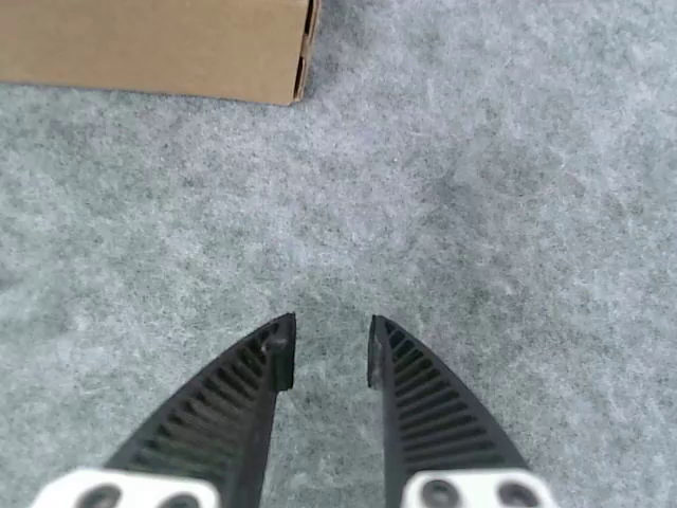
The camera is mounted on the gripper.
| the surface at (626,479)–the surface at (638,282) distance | 67mm |
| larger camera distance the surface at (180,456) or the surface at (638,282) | the surface at (638,282) |
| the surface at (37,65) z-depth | 142mm |
